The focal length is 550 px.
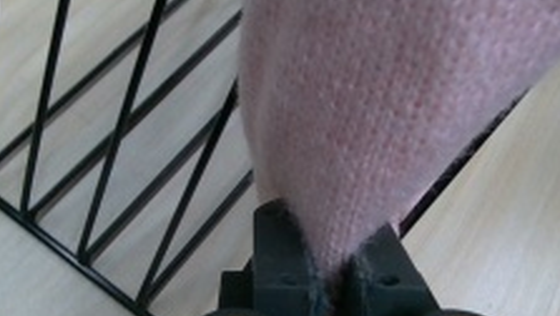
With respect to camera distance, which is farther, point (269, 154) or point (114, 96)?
point (114, 96)

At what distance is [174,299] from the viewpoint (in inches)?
9.17

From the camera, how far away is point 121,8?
0.306 meters

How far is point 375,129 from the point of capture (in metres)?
0.083

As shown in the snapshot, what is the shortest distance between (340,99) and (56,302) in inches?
7.35

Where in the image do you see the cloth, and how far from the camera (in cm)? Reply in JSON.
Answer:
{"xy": [413, 68], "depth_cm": 7.7}

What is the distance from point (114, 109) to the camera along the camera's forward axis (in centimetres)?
27.5

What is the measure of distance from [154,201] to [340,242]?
0.575ft

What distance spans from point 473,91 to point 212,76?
0.228 m

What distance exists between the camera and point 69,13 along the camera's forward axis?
11.74 inches

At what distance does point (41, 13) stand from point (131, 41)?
0.051 meters

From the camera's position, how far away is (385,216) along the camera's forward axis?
9.1 cm

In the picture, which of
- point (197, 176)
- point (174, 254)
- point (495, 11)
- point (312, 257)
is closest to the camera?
point (495, 11)

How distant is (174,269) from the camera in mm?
237

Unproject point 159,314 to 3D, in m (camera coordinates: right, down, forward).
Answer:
(-0.052, 0.068, 0.229)

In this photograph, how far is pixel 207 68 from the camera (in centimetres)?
29.6

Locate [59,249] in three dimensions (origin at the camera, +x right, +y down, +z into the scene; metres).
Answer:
(-0.096, 0.040, 0.231)

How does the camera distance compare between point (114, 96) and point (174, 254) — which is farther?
point (114, 96)
